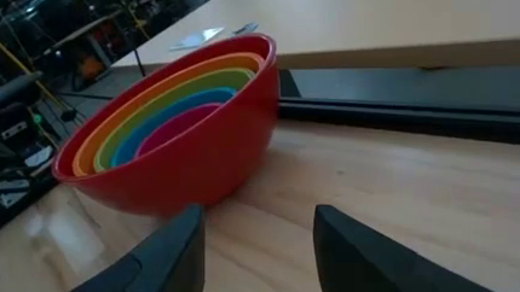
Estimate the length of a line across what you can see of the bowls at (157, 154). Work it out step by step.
Real span ≈ 19.4 cm
Opposite edges: (91, 196), (278, 79)
Apparent span = √((278 − 91)² + (196 − 79)²) = 221 px
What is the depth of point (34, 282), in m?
0.446
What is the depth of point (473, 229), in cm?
23.2
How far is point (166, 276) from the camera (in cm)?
6.5
